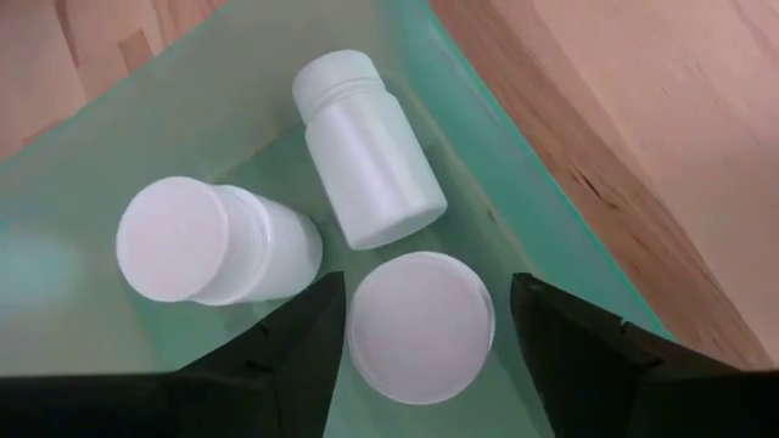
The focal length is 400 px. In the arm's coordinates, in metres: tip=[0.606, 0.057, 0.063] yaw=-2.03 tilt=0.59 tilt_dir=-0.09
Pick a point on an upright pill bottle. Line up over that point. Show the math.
Upright pill bottle: pixel (420, 326)
Going straight down, the gripper lands at: (435, 287)
Error right in the image ≈ -0.002 m
Error up in the image ≈ -0.010 m
Image right, in the arm's axes = (cos(yaw), sin(yaw)) = (cos(-2.03), sin(-2.03)) = (-0.443, -0.896)
Image up, in the arm's axes = (-sin(yaw), cos(yaw)) = (0.896, -0.443)
Move = error right * image right + error up * image up = -0.002 * (-0.443, -0.896) + (-0.010) * (0.896, -0.443) = (-0.008, 0.006) m
New position = tip + move = (0.606, 0.057) + (-0.008, 0.006) = (0.598, 0.063) m
Distance to move = sqrt((-0.008)^2 + 0.006^2) = 0.010 m
Lined up already (within 0.02 m)? 0.010 < 0.02, so yes
